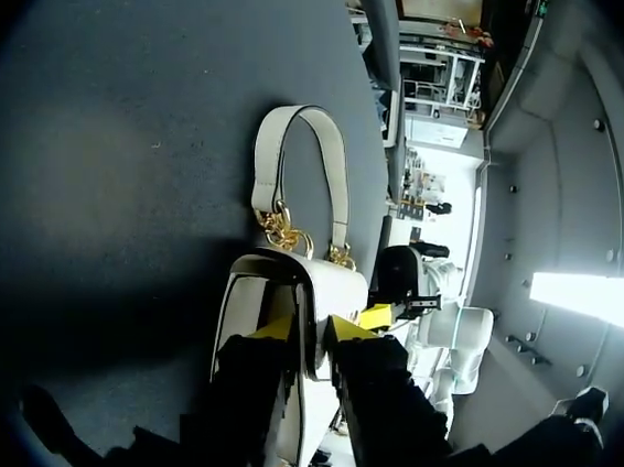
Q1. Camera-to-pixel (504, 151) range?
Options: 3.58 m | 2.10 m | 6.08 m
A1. 3.58 m

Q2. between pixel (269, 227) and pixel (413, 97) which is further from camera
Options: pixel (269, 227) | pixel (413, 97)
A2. pixel (413, 97)

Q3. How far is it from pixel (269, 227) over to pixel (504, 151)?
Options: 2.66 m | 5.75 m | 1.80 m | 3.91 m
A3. 5.75 m

